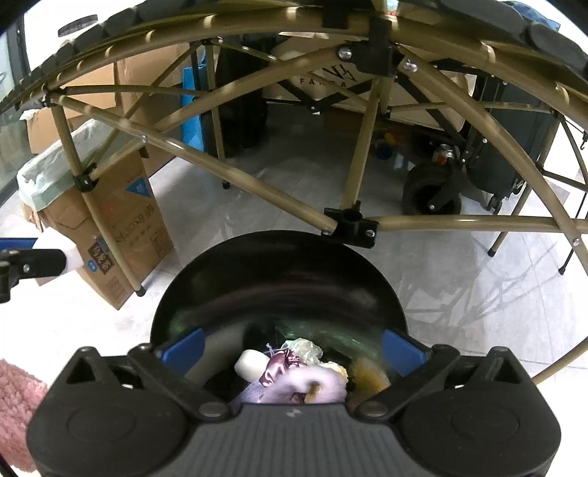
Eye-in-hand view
The distance from the camera to point column 189, row 76 is 713 millimetres.
In camera coordinates, point column 511, row 164 has a depth of 131 millimetres.
In camera coordinates, point column 158, row 269 has a depth of 608 millimetres.
The distance between the camera and point column 420, row 166 comes out to 638 millimetres.
The distance between the lens and point column 518, row 325 is 501 millimetres.
The picture puts point column 125, row 344 at a depth of 478 millimetres.
Looking through the camera, point column 130, row 250 is about 507 millimetres away.
